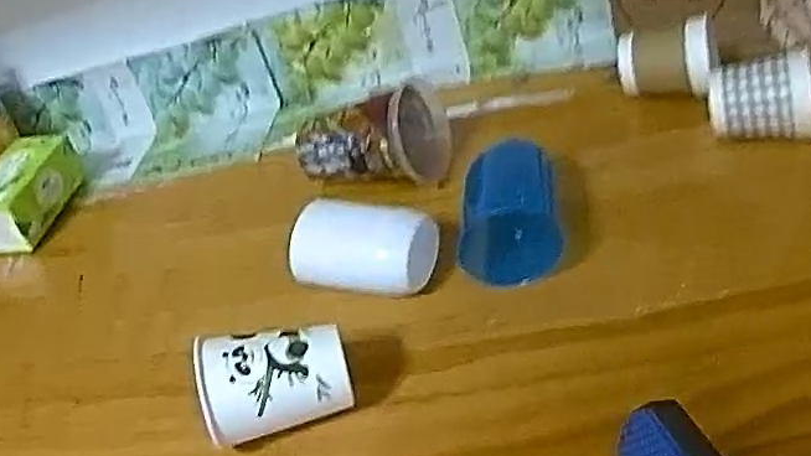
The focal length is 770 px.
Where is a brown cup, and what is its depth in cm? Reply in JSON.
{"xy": [392, 133], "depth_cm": 56.9}
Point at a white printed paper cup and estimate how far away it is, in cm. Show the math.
Pixel: (262, 384)
Endpoints: (199, 395), (346, 366)
Span in the image = √((346 − 199)² + (395 − 366)²) = 150 px
Actual span ≈ 8.4 cm
Depth = focal length × actual span / span in the image = 770 × 8.4 / 150 = 43.1 cm
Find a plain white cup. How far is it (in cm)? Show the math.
Pixel: (344, 244)
Endpoints: (291, 238), (437, 256)
Span in the image = √((437 − 291)² + (256 − 238)²) = 147 px
Actual span ≈ 10.0 cm
Depth = focal length × actual span / span in the image = 770 × 10.0 / 147 = 52.4 cm
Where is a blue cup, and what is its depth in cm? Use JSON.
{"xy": [510, 222], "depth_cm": 46.6}
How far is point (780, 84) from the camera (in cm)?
47.0
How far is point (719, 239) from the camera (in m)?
0.45
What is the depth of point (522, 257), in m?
0.48
